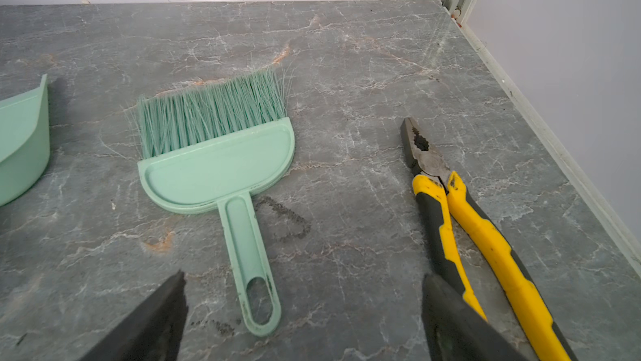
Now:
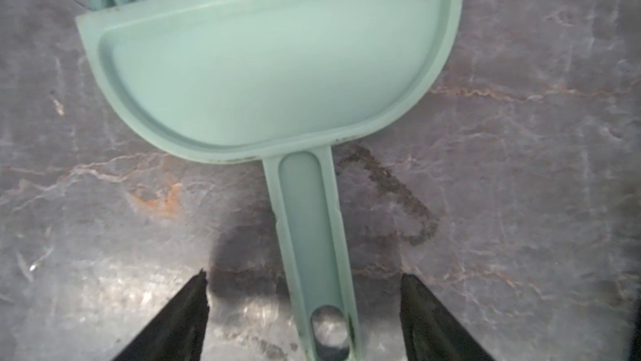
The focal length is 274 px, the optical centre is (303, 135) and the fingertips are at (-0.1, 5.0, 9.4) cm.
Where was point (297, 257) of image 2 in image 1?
[236, 251]
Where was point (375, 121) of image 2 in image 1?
[268, 179]
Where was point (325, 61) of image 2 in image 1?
[245, 163]
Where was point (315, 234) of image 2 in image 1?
[246, 240]
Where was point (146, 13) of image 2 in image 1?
[168, 156]
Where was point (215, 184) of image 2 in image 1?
[192, 228]
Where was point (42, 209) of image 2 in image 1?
[87, 262]
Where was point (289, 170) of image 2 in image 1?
[230, 207]
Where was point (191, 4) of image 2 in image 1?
[188, 150]
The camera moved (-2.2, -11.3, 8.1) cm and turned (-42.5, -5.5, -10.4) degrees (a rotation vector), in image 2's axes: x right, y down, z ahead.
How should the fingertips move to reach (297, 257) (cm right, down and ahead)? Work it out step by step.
Match in image 1: (236, 251)
Lens distortion: small
Corrected for the turn = (236, 251) rotated by (42.5, 5.5, 10.4) degrees = (265, 27)
Parallax in y = 27 - 257 = -230 px
Pixels from centre = 27 - 135 = -108 px
Depth = (focal length * move down - pixels from centre * move ahead) / parallax = (274 * (-11.3) - (-108) * 8.1) / (-230) = (-3096.2 - (-874.8)) / (-230) = -2221.4 / (-230) = 9.7 cm
Right of the camera ≈ -0.2 cm
Down from the camera ≈ 4.0 cm
Offset = (right, down, depth) - fingertips = (-0.2, 4.0, 9.7) - (-0.1, 5.0, 9.4) = (-0.1, -1.0, 0.3) cm
Would closing now pinch that exact spot? maybe
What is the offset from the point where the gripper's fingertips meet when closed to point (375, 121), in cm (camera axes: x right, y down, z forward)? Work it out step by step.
Match in image 1: (268, 179)
Lens distortion: small
Corrected for the turn = (268, 179) rotated by (42.5, 5.5, 10.4) degrees = (305, -50)
Parallax in y = -50 - 121 = -171 px
Pixels from centre = -50 - 135 = -185 px
Depth = (focal length * move down - pixels from centre * move ahead) / parallax = (274 * (-11.3) - (-185) * 8.1) / (-171) = (-3096.2 - (-1498.5)) / (-171) = -1597.7 / (-171) = 9.3 cm
Right of the camera = (x - centre x) * depth / focal length = (375 - 303) * 9.3 / 274 = 2.4 cm
Down from the camera = (y - centre y) * depth / focal length = (121 - 135) * 9.3 / 274 = -0.5 cm
Offset = (right, down, depth) - fingertips = (2.4, -0.5, 9.3) - (-0.1, 5.0, 9.4) = (2.5, -5.5, -0.1) cm
Would closing now pinch that exact spot? no
